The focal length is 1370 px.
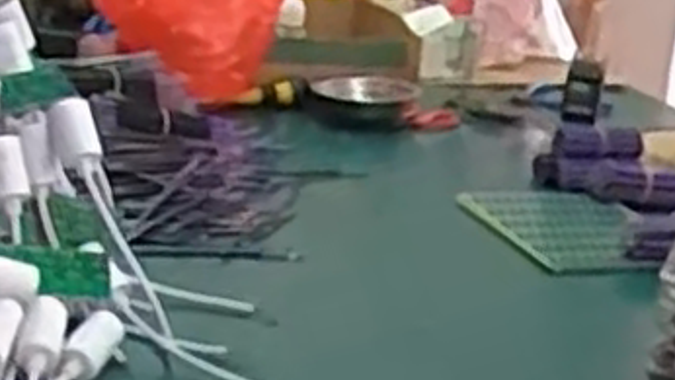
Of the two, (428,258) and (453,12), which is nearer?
(428,258)

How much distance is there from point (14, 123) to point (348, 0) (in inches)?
44.55

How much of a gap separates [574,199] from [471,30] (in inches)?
23.74

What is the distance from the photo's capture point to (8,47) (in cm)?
102.8

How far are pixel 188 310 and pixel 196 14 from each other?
677mm

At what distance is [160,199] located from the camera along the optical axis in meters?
1.257

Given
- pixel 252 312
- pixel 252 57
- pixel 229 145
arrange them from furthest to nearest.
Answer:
pixel 252 57 → pixel 229 145 → pixel 252 312

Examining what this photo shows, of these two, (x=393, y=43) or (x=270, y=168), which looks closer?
(x=270, y=168)

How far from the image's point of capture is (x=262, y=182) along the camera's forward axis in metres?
1.369

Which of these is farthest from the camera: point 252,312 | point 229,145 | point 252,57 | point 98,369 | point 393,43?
point 393,43

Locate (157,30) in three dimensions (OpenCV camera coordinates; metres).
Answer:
(-0.223, -0.198, 1.684)

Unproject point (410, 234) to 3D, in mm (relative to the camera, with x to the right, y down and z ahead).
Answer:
(70, 43, 1319)

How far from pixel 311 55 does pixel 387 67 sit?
104 millimetres

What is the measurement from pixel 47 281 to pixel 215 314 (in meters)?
0.190

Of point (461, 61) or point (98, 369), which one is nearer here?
point (98, 369)

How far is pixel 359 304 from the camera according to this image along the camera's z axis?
1.159 m

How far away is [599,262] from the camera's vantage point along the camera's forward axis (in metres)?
1.275

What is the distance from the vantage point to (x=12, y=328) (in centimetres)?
85.7

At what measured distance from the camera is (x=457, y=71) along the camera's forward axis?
6.686 feet

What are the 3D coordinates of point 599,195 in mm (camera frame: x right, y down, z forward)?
(275, 6, 1443)

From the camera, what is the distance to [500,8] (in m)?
2.177

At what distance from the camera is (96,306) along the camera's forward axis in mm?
933

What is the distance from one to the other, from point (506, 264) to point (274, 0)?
2.009 ft
